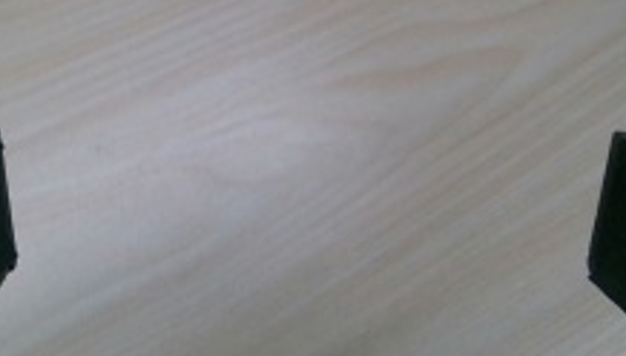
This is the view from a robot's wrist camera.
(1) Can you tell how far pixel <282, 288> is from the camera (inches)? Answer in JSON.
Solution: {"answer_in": 7.1}
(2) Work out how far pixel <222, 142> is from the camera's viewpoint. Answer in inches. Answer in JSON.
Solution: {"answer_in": 7.8}
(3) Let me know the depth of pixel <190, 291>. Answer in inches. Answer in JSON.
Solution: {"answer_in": 7.0}
